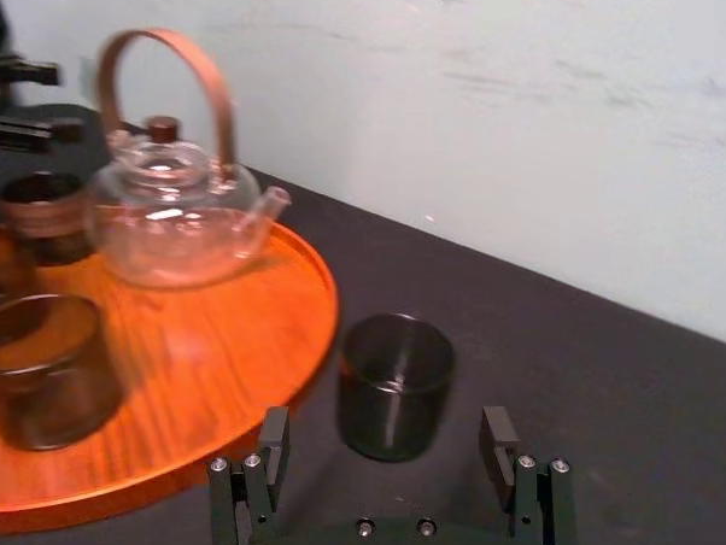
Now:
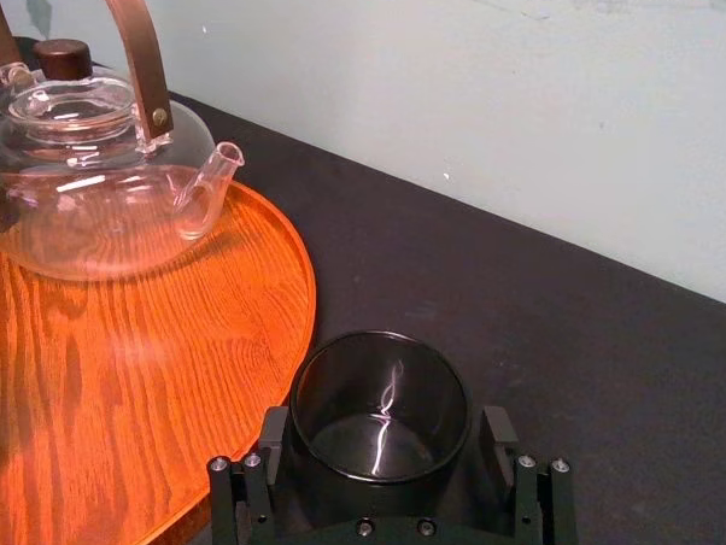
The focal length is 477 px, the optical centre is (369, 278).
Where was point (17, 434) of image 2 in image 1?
[132, 383]
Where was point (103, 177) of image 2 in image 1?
[181, 212]
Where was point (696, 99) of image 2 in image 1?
[603, 163]
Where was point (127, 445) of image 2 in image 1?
[206, 391]
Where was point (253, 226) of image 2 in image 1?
[284, 252]
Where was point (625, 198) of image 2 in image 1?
[563, 233]
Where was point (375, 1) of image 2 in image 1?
[376, 89]
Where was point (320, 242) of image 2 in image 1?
[333, 265]
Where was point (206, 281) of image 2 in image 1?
[252, 289]
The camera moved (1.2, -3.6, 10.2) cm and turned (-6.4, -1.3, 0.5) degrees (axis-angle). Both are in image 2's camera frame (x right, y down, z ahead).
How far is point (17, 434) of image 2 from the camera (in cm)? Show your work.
In image 1: (132, 383)
Lens distortion: small
Without the rotation = (132, 383) rotated by (6.4, 1.3, -0.5) degrees = (150, 329)
Shift in x = 150 − 17 = 133 px
Pixels from centre = 150 − 369 = -219 px
Depth = (focal length × move right − pixels from centre × move ahead) ÷ shift = (477 × 1.2 − (-219) × 10.2) ÷ 133 = (572.4 − (-2233.8)) ÷ 133 = 2806.2 ÷ 133 = 21.1 cm
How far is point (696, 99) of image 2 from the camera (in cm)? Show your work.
In image 1: (603, 163)
Lens distortion: small
Without the rotation = (603, 163) rotated by (6.4, 1.3, -0.5) degrees = (624, 101)
Shift in x = 624 − 696 = -72 px
Pixels from centre = 624 − 369 = 255 px
Depth = (focal length × move right − pixels from centre × move ahead) ÷ shift = (477 × 1.2 − 255 × 10.2) ÷ (-72) = (572.4 − 2601) ÷ (-72) = -2028.6 ÷ (-72) = 28.2 cm
